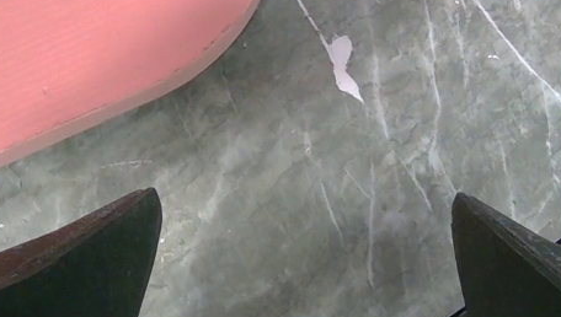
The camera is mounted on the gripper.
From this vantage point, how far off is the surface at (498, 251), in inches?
~4 inches.

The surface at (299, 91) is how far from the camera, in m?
~0.24 metres.

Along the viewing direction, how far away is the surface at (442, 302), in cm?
~23 centimetres.

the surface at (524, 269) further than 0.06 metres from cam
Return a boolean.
True

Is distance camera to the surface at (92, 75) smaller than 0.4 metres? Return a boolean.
True

